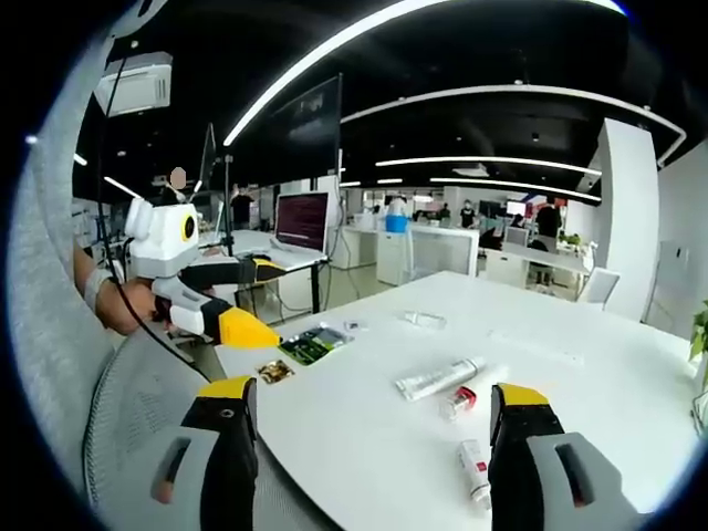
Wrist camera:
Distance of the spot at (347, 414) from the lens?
1.1 ft
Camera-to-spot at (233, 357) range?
1.4 ft
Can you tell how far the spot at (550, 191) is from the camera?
13.5 ft
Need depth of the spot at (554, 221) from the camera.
10.3 ft
